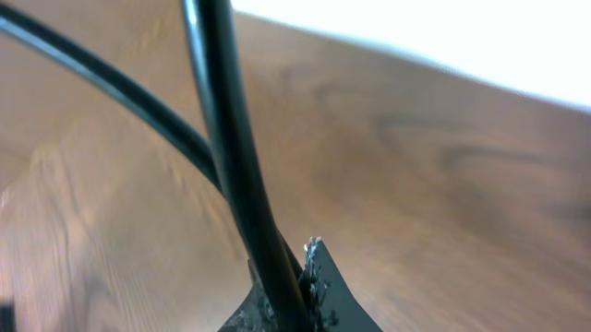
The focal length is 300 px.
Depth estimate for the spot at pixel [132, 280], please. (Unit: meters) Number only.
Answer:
0.44
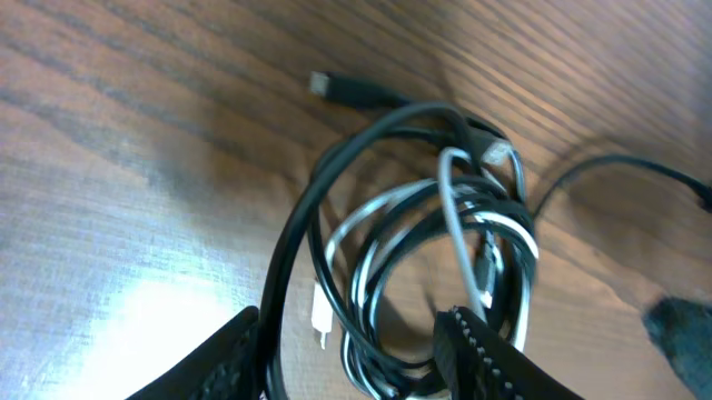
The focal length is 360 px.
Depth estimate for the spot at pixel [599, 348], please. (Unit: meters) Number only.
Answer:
0.23
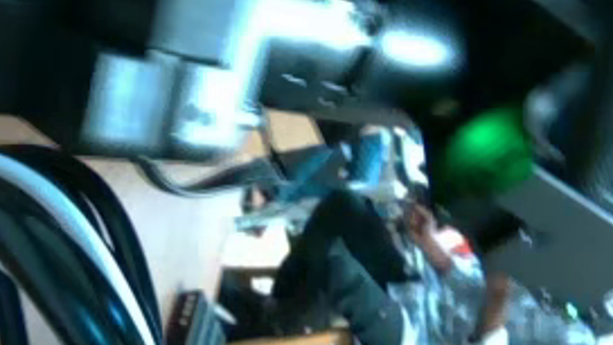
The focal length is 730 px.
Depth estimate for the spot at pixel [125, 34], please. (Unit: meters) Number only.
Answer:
0.11
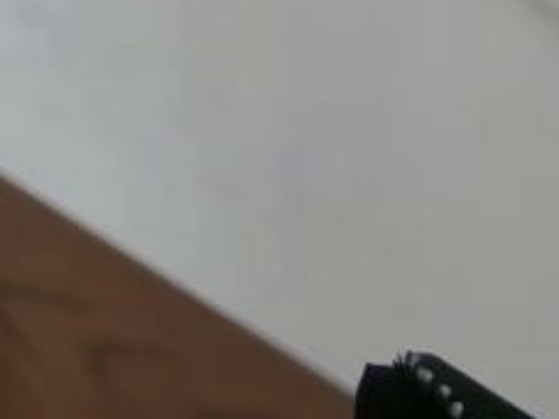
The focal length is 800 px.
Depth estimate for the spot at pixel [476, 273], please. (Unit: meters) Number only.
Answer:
0.67
